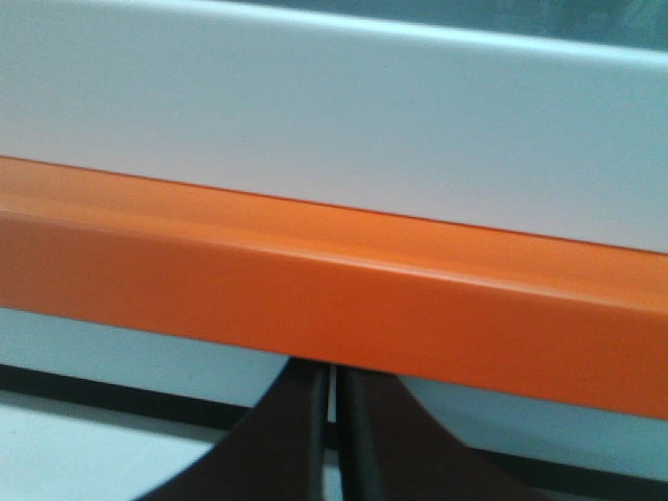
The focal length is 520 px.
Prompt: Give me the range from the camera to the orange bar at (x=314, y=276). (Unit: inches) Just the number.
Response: 3.6

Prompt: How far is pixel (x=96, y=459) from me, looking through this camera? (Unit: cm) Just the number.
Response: 13.5

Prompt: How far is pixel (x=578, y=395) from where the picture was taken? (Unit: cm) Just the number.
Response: 9.3

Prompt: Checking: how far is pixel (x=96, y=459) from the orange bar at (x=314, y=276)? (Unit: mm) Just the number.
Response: 89

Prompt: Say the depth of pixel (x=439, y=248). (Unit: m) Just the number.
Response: 0.095

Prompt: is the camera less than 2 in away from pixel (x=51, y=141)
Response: no

